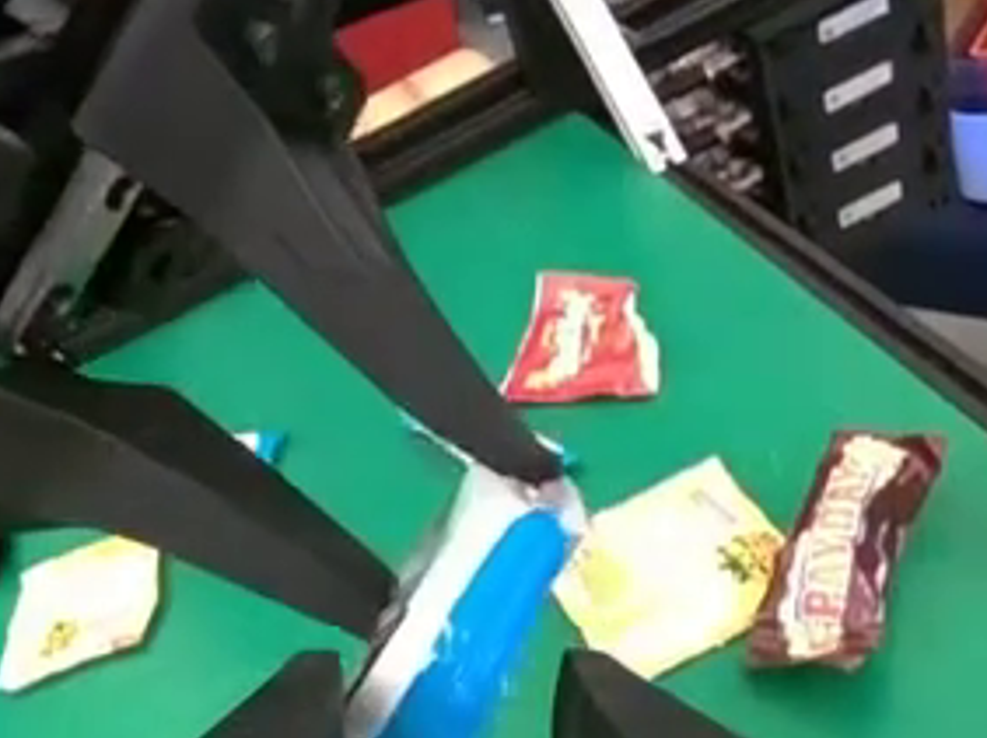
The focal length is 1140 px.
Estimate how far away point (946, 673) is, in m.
0.332
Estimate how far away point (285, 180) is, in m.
0.152
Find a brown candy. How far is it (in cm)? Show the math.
Pixel: (817, 627)
Endpoints: (792, 534), (891, 567)
Span in pixels = √((891 - 792)² + (567 - 534)²) = 104 px
True span ≈ 3.1 cm
Depth = focal length × true span / span in pixels = 1140 × 3.1 / 104 = 34.0 cm
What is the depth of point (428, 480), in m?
0.488
